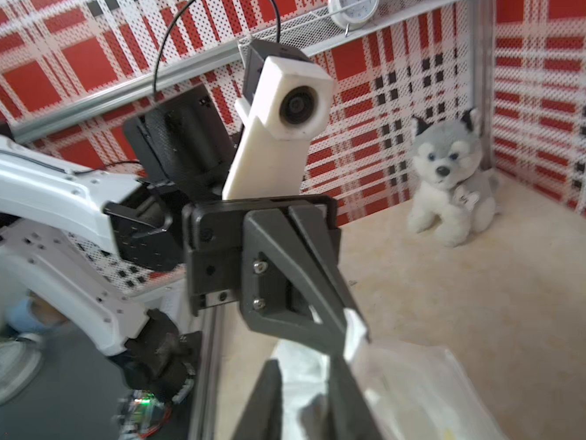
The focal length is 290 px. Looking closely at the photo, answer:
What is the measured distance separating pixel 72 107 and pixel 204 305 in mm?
582

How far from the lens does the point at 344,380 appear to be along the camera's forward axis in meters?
0.082

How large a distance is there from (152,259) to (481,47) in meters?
0.739

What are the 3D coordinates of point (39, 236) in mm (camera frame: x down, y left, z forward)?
(18, 312, 372)

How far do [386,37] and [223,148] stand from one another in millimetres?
546

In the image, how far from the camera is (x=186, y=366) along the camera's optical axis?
0.516 m

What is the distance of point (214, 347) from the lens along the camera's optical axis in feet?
1.868

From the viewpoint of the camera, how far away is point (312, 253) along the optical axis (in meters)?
0.146

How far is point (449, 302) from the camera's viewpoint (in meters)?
0.484

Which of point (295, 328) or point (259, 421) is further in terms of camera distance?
point (295, 328)

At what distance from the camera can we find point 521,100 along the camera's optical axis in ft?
1.957

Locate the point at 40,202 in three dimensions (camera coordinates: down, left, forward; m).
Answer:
(-0.016, 0.245, 0.293)

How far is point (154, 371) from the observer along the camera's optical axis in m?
0.435

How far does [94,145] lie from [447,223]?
2.395ft

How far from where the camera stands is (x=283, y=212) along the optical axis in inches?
6.60

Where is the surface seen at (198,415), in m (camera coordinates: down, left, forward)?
(0.283, 0.147, 0.469)

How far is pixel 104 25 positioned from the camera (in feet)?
1.734

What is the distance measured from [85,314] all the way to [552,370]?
1.977 feet

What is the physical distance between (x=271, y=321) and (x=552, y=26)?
665 mm

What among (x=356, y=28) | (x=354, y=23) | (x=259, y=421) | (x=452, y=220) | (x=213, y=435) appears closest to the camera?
(x=259, y=421)

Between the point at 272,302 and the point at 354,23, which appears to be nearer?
the point at 272,302

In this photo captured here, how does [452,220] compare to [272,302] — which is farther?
[452,220]

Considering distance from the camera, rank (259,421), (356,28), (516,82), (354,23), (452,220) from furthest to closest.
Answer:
(516,82)
(452,220)
(356,28)
(354,23)
(259,421)
